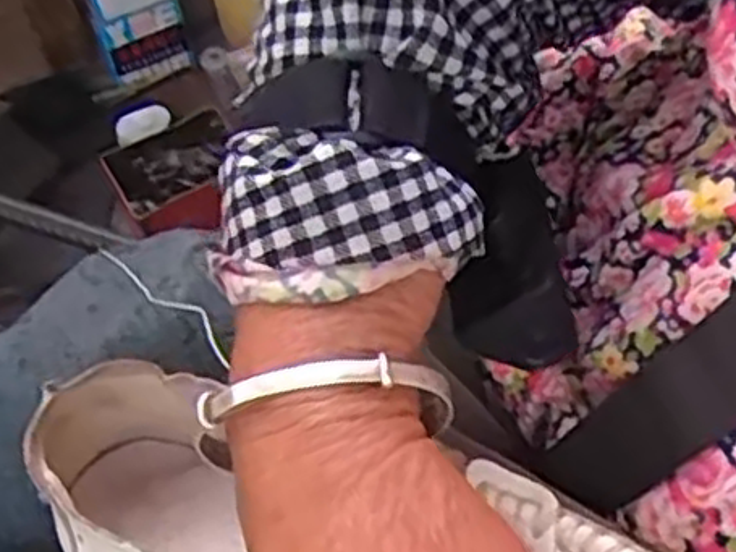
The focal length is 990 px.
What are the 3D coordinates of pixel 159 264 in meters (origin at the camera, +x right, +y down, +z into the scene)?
(-0.084, -0.005, 0.399)

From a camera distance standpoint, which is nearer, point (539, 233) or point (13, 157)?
point (539, 233)

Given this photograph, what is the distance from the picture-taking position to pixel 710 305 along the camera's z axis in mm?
248

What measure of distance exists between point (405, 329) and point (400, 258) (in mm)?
18

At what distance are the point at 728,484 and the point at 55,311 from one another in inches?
10.46

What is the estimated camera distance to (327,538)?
20.2cm

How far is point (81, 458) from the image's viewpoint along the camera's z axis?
0.343 metres

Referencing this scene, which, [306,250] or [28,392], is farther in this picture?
[28,392]

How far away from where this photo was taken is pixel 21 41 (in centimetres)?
78.6

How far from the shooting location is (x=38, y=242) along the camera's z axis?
78.0cm

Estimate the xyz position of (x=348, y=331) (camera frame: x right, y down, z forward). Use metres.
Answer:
(-0.004, 0.013, 0.228)

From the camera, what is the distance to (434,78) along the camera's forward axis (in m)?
0.261

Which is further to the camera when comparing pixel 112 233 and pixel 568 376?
pixel 112 233

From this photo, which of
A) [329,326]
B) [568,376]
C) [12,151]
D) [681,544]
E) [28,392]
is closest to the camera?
[329,326]

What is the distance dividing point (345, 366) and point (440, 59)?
8.6cm

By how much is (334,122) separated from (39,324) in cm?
20.0

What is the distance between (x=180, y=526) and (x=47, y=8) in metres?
0.543

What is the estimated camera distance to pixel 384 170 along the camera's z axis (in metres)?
0.232

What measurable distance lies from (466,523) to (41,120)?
679 mm

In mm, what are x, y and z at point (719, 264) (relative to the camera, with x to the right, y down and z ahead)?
(86, -3, 248)

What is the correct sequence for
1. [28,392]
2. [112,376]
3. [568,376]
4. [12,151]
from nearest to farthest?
[568,376] → [112,376] → [28,392] → [12,151]

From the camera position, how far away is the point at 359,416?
0.217 m

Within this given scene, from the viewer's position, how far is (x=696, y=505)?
24.7 centimetres
